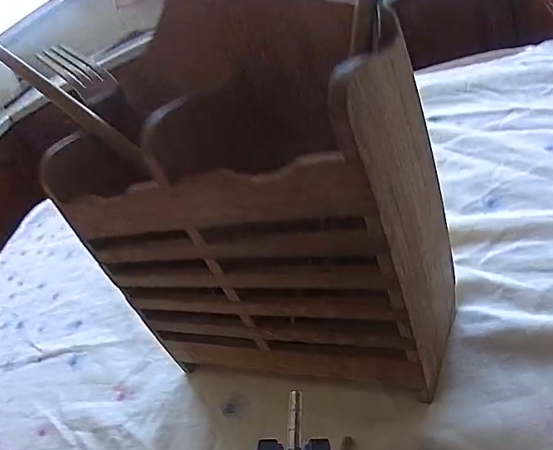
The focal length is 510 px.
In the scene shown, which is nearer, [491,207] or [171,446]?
[171,446]

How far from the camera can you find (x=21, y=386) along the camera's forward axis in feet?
1.05

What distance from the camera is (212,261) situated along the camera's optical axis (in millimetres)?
196

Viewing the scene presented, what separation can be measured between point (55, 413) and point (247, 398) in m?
0.14

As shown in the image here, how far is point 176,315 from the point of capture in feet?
0.78

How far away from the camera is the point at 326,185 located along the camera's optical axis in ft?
0.50

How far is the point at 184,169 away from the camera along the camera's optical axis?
0.18 meters

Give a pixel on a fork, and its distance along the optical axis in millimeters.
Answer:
(77, 73), 233 millimeters

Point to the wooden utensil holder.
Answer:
(276, 268)

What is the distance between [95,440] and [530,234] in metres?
0.26

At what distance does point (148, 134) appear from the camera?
171 mm

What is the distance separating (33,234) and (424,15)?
1.00 m

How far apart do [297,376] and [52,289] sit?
0.28m

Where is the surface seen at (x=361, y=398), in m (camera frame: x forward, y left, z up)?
(0.212, -0.037, -0.075)

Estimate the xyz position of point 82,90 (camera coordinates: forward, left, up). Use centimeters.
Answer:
(23.1, 9.3, 6.8)

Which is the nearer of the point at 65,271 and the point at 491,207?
the point at 491,207

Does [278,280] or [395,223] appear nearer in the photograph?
[395,223]

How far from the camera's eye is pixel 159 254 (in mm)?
207

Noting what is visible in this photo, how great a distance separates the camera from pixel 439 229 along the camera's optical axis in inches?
8.10

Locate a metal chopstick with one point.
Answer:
(293,418)
